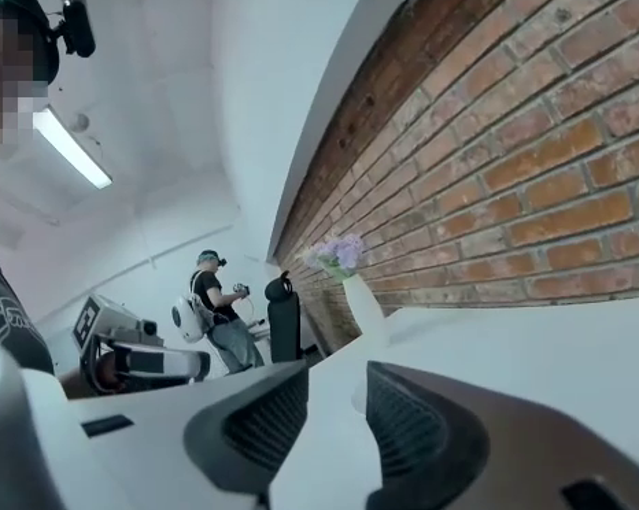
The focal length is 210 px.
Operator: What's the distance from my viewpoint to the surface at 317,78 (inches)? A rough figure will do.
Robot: 17
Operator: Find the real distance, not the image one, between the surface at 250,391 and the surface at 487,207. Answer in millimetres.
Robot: 483
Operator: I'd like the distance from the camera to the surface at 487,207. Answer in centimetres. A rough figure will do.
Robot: 34
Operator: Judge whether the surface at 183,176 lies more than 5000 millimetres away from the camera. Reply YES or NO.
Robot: NO
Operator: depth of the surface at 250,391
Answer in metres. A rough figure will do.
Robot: 0.07
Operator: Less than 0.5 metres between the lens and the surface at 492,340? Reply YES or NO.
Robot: YES
